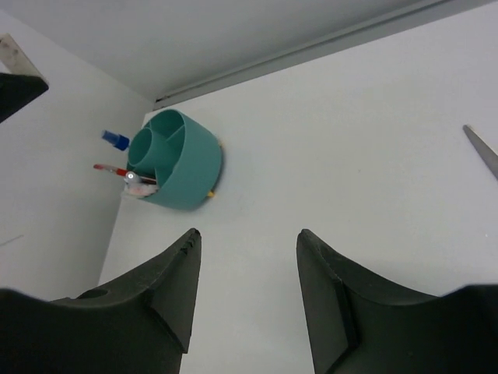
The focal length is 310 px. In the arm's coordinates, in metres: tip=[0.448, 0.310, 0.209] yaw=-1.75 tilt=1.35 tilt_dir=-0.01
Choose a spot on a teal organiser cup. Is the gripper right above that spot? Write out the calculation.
Teal organiser cup: at (173, 149)
Going straight down, the gripper lands at: (383, 285)
Gap right in the picture ≈ -0.240 m
Gap up in the picture ≈ 0.211 m
Picture right, in the arm's axes = (cos(yaw), sin(yaw)) = (cos(-1.75), sin(-1.75)) = (-0.178, -0.984)
Picture up, in the arm's axes = (-sin(yaw), cos(yaw)) = (0.984, -0.178)
Move = gap right · picture right + gap up · picture up = -0.240 · (-0.178, -0.984) + 0.211 · (0.984, -0.178) = (0.250, 0.199) m
Goal = tip + move = (0.448, 0.310) + (0.250, 0.199) = (0.698, 0.509) m
Length of the move = √(0.250² + 0.199²) = 0.320 m
Lined up (within 0.02 m)? 0.320 ≥ 0.02, so no
